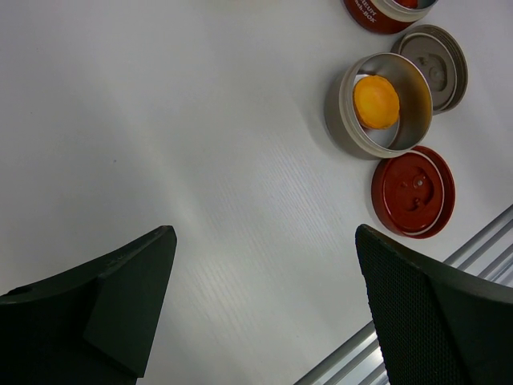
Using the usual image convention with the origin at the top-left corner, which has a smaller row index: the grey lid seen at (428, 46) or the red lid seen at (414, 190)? the grey lid
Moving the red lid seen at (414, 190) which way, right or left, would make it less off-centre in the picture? left
